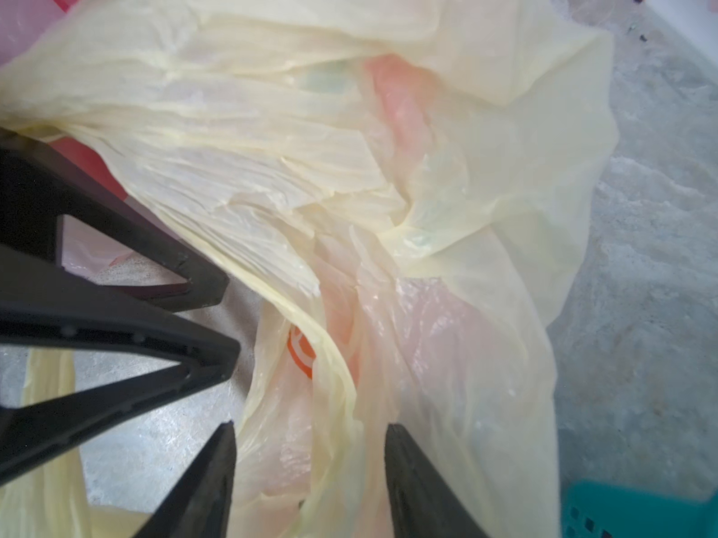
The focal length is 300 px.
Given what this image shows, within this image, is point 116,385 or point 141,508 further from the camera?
point 141,508

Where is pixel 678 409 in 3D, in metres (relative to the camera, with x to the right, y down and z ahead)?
(0.231, 0.096, 0.259)

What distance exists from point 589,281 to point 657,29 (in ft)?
0.814

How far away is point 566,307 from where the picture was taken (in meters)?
0.260

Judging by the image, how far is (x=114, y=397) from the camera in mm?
82

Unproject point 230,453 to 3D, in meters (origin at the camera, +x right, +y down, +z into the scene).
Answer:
(-0.037, 0.050, 0.083)

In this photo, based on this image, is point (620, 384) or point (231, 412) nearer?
point (231, 412)

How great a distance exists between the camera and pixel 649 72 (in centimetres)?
31.5

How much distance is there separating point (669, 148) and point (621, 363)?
182mm

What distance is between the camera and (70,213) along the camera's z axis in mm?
91

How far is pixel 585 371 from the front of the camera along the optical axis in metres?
0.254

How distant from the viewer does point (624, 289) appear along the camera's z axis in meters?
0.271

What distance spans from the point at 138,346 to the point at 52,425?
0.029m

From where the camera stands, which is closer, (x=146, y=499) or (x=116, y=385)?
(x=116, y=385)

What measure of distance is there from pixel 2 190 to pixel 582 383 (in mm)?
340

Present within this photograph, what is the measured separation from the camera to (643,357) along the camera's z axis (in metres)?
0.263

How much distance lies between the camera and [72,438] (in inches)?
3.02

